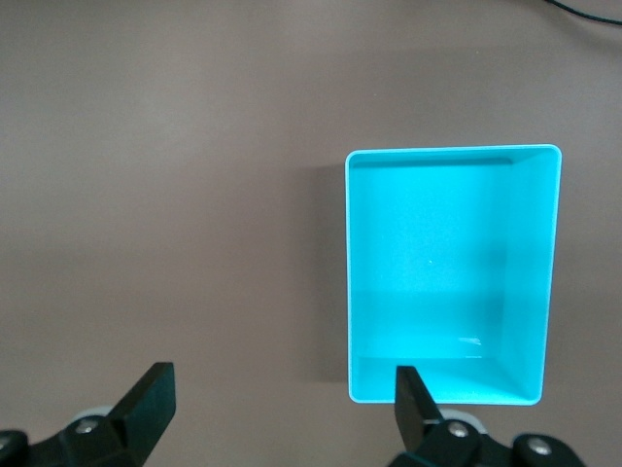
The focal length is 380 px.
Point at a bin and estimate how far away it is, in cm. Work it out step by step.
Position in the image: (544, 272)
Endpoints: (347, 275), (551, 275)
Span in the image = 551 − 347 = 204 px
Real span ≈ 26.3 cm
Distance = focal length × real span / span in the image = 380 × 26.3 / 204 = 49.0 cm
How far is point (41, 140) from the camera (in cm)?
56.5
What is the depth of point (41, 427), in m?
0.649
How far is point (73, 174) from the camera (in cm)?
57.0
